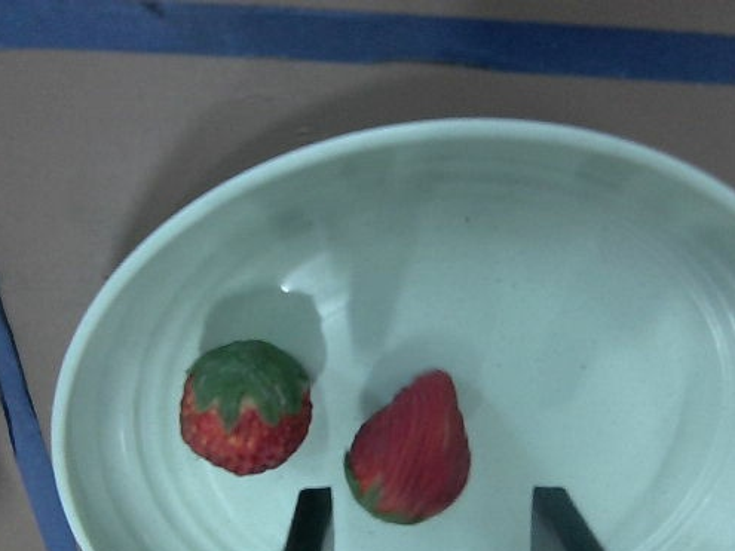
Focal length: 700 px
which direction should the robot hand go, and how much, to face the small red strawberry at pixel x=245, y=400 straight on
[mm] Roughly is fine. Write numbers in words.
left: forty-two millimetres, then up: twenty-nine millimetres

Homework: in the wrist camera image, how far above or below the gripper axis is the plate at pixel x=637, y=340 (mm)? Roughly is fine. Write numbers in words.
up: thirty-eight millimetres

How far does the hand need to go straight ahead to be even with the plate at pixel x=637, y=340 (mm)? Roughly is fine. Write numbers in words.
twenty-two millimetres

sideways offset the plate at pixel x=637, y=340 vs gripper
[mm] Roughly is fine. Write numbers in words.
right: fifty-one millimetres

